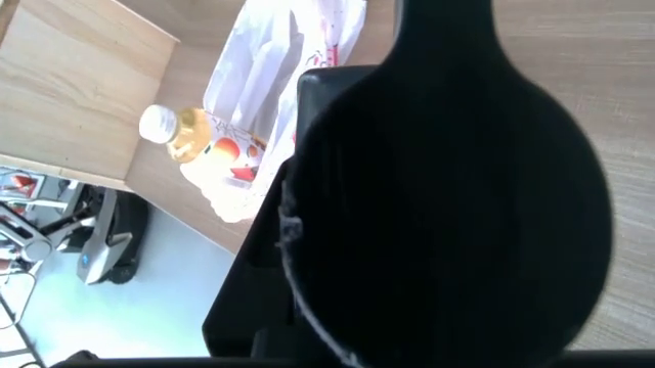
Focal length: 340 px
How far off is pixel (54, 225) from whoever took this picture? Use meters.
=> Around 1.739 meters.
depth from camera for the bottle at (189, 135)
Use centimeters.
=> The camera is 38.5 centimeters from the bottle at (189, 135).
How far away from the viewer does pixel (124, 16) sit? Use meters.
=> 0.633 meters.
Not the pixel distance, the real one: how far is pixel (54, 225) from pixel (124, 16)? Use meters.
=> I get 1.619 meters.
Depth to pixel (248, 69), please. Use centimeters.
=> Maybe 53.5 centimeters.
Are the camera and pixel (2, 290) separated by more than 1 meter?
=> Yes.
